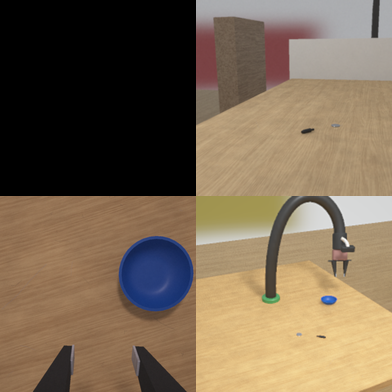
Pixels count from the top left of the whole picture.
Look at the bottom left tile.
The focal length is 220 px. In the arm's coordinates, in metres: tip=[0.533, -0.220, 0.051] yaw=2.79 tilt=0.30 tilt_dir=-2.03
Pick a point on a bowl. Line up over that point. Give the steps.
Bowl: pixel (156, 273)
Spot straight below the gripper: (93, 319)
Gap right in the picture ≈ 0.070 m
Gap up in the picture ≈ 0.053 m
Picture right, in the arm's axes = (cos(yaw), sin(yaw)) = (cos(2.79), sin(2.79)) = (-0.939, 0.344)
Picture up, in the arm's axes = (-sin(yaw), cos(yaw)) = (-0.344, -0.939)
Move = gap right · picture right + gap up · picture up = 0.070 · (-0.939, 0.344) + 0.053 · (-0.344, -0.939) = (-0.084, -0.026) m
New position = tip + move = (0.533, -0.220) + (-0.084, -0.026) = (0.449, -0.246) m
Distance to move = √((-0.084)² + (-0.026)²) = 0.088 m
Already lined up (within 0.02 m)? 0.088 ≥ 0.02, so no
